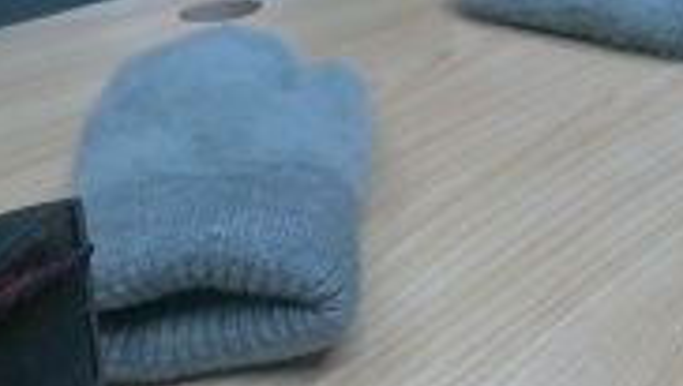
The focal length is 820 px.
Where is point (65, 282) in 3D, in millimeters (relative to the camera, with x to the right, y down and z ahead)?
(-27, 9, 83)

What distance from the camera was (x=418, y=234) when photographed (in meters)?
0.255

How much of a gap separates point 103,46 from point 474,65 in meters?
0.211

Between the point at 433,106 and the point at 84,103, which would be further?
the point at 84,103

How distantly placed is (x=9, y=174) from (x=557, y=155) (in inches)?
8.18

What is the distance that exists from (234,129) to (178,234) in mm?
74

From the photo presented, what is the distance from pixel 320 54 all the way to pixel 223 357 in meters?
0.242

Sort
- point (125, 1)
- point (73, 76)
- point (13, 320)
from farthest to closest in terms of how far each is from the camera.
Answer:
point (125, 1) → point (73, 76) → point (13, 320)

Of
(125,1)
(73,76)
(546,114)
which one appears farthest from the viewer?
(125,1)

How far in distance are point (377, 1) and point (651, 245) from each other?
295 millimetres

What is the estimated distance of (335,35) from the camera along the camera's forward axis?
44.3 centimetres

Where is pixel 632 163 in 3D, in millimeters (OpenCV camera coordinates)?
(103, -11, 281)

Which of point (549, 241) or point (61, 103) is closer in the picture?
point (549, 241)

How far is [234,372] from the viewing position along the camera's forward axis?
0.205 meters

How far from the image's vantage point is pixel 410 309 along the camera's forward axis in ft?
0.726

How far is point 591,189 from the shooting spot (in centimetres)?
26.8

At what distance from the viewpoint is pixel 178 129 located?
269 millimetres

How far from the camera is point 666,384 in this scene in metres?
0.184

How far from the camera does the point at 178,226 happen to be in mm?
197

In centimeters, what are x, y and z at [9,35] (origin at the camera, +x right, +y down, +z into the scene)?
(-19.5, -9.3, 50.3)

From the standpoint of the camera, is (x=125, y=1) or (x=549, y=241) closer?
(x=549, y=241)

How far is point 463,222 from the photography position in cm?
25.8

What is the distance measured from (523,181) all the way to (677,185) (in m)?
0.051
